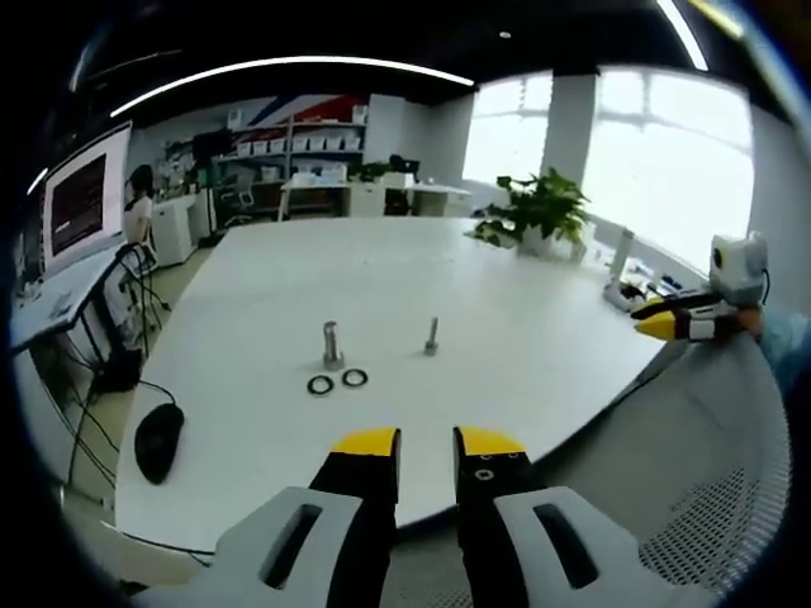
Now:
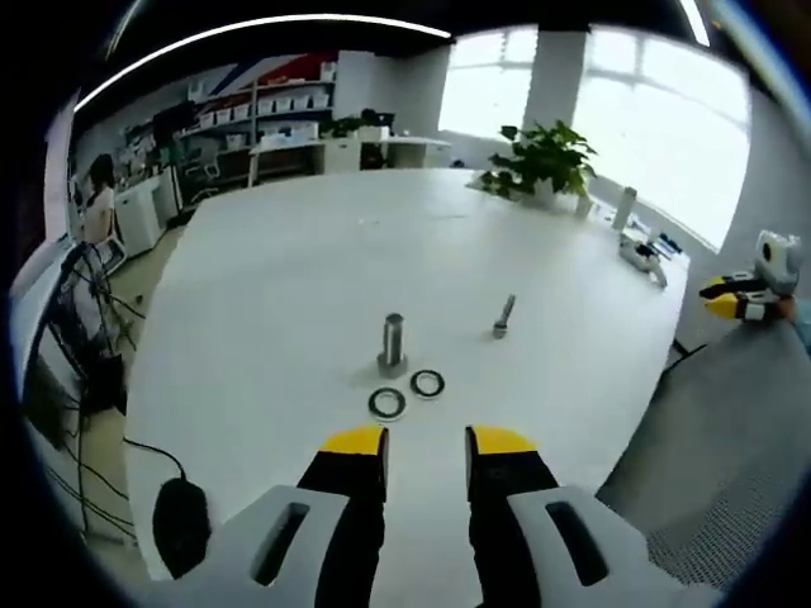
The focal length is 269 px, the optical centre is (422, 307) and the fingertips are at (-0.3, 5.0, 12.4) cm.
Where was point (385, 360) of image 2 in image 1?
[327, 358]
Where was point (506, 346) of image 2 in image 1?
[437, 361]
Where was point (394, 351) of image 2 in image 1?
[332, 350]
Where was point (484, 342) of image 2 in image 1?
[418, 356]
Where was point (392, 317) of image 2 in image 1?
[329, 324]
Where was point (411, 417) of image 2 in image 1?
[336, 397]
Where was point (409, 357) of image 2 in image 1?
[346, 359]
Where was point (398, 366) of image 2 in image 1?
[335, 362]
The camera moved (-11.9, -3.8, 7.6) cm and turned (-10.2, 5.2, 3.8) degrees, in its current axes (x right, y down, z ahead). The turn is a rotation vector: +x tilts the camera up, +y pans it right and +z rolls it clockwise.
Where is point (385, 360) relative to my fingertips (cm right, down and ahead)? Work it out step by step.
Same point in image 1: (327, 358)
Lens distortion: too large to triangulate
Depth by eye: about 26.4 cm
Right of the camera = (x - centre x) * depth / focal length = (385 - 422) * 26.4 / 269 = -3.6 cm
Down from the camera = (y - centre y) * depth / focal length = (360 - 307) * 26.4 / 269 = 5.2 cm
From the fingertips = (right, down, depth) - fingertips = (-3.6, 5.2, 26.4) - (-0.3, 5.0, 12.4) = (-3.3, 0.2, 14.0) cm
Between the fingers? no
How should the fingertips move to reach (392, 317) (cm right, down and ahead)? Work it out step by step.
Same point in image 1: (329, 324)
Lens distortion: small
With the camera's turn undone = (329, 324) rotated by (10.2, -5.2, -3.8) degrees = (300, 283)
Disparity in x = 300 - 392 = -92 px
Pixels from centre = 300 - 422 = -122 px
Depth = (focal length * move right - pixels from centre * move ahead) / disparity = (269 * (-11.9) - (-122) * 7.6) / (-92) = (-3201.1 - (-927.2)) / (-92) = -2273.9 / (-92) = 24.7 cm
Right of the camera = (x - centre x) * depth / focal length = (392 - 422) * 24.7 / 269 = -2.8 cm
Down from the camera = (y - centre y) * depth / focal length = (317 - 307) * 24.7 / 269 = 0.9 cm
From the fingertips = (right, down, depth) - fingertips = (-2.8, 0.9, 24.7) - (-0.3, 5.0, 12.4) = (-2.5, -4.1, 12.3) cm
Between the fingers? no
